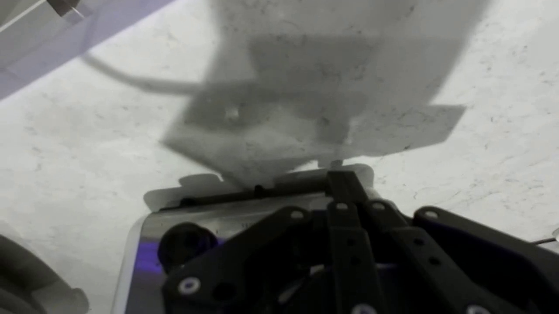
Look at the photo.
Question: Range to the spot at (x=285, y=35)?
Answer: 4.9 in

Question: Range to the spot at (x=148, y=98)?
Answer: 5.7 in

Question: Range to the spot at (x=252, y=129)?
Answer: 6.6 in

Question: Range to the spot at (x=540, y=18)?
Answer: 5.1 in

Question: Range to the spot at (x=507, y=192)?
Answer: 9.9 in

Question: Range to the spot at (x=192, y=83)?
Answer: 5.5 in

